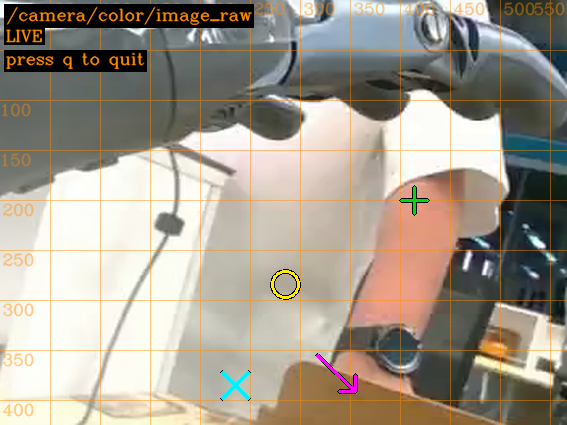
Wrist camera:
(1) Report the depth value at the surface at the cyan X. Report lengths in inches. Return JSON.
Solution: {"result_in": 35.2}
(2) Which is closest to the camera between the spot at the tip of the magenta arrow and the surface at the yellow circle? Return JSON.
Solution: {"result": "spot at the tip of the magenta arrow"}
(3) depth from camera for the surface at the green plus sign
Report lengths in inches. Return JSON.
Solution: {"result_in": 27.5}
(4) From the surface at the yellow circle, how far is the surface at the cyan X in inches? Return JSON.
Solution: {"result_in": 5.8}
